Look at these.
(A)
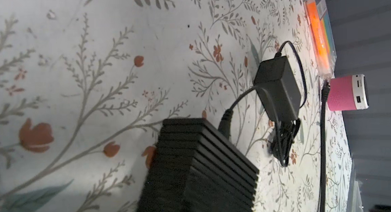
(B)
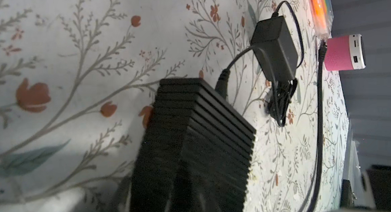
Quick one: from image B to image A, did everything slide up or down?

down

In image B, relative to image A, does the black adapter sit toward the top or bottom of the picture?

top

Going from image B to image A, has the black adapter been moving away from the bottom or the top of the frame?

the top

